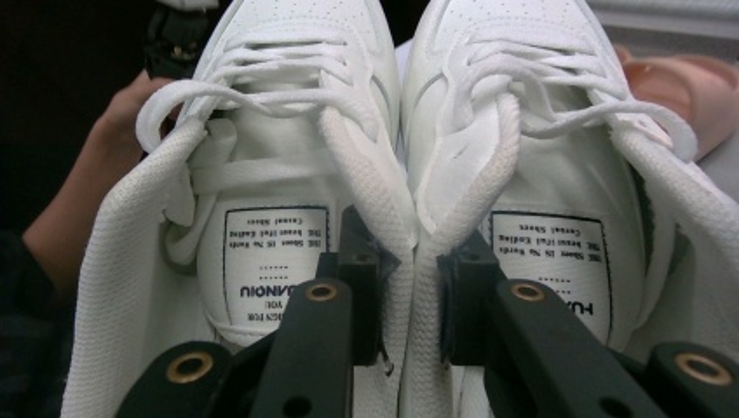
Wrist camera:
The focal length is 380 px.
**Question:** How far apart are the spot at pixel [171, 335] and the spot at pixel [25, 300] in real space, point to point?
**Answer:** That's roughly 45.6 cm.

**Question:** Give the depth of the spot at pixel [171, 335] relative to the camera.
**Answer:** It's roughly 12.0 cm from the lens.

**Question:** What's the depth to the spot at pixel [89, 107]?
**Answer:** Close to 110.3 cm.

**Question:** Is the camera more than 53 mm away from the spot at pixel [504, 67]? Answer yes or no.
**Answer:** yes

